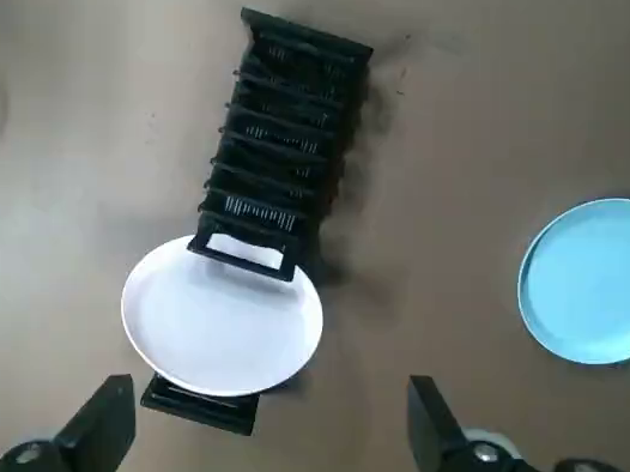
From the camera, how far is the spot at pixel x=435, y=355? Around 542 mm.
What's the 3D distance the spot at pixel x=576, y=42 to the spot at pixel x=540, y=126? approx 87 mm
Give me the range from the camera to the spot at pixel x=540, y=126. Its depth is about 481 mm.
Which is further into the scene, the spot at pixel x=522, y=431 or the spot at pixel x=147, y=37? The more distant is the spot at pixel x=522, y=431.
